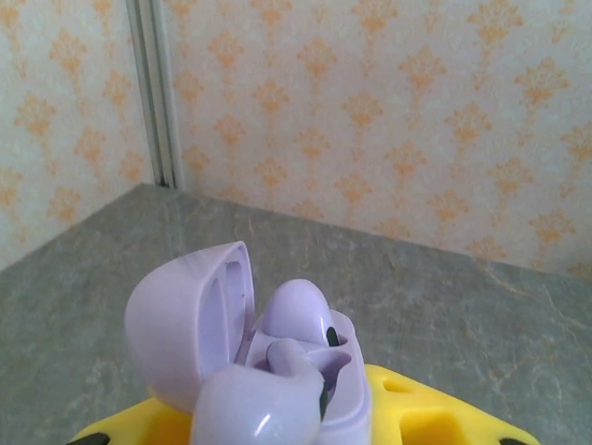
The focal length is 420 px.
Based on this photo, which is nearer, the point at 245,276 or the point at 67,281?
the point at 245,276

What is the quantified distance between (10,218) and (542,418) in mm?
612

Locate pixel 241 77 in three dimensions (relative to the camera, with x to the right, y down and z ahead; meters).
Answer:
(-0.082, -0.217, 0.637)

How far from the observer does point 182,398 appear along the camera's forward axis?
56mm

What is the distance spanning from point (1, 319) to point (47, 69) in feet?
0.988

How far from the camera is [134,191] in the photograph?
69.6 centimetres

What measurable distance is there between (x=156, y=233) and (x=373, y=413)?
1.858 ft

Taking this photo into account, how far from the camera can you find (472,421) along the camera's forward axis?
0.064 meters

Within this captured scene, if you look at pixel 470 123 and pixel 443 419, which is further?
pixel 470 123

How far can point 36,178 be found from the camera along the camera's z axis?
534 millimetres

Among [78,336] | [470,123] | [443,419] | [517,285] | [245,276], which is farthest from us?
[470,123]

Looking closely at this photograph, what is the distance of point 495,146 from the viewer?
556mm

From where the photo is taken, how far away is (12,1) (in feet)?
1.521

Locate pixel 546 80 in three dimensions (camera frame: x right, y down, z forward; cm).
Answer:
(29.8, -16.8, 50.1)

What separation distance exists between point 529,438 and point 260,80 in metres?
0.623

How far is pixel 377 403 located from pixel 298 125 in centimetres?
59.8

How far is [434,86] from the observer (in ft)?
1.798

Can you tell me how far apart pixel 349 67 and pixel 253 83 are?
5.86 inches

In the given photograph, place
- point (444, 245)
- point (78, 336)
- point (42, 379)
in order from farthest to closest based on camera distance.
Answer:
point (444, 245) > point (78, 336) > point (42, 379)

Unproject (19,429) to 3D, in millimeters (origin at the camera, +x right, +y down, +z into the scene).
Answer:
(-226, 169, 337)

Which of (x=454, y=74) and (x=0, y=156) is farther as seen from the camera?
(x=454, y=74)

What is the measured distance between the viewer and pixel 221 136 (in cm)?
69.9

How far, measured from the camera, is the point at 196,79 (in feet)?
2.180
